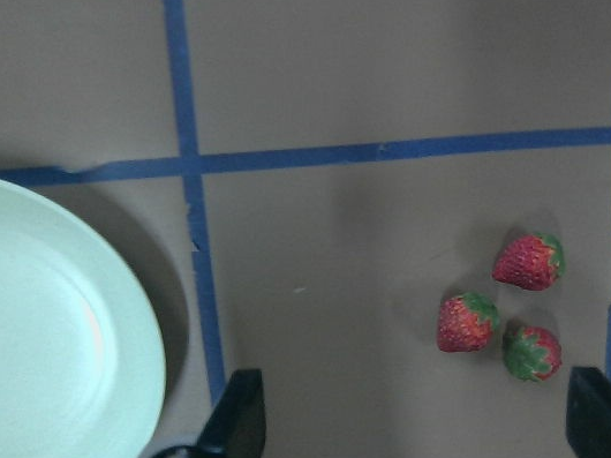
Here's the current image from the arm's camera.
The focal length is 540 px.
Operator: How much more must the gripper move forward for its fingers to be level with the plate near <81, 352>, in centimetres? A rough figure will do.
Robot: About 12cm, forward only.
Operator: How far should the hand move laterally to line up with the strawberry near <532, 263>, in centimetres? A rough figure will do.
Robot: It comes to 7cm right.
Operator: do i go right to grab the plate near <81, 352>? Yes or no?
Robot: No.
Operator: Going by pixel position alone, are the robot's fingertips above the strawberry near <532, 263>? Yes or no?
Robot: No.
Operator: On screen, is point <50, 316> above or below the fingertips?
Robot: In the picture, point <50, 316> is above the fingertips.
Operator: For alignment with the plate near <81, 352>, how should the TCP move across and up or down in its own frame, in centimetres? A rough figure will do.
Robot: It's 17cm left and 4cm down in the gripper's frame.
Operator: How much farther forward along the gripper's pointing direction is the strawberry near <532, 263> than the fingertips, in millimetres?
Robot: 128mm more.
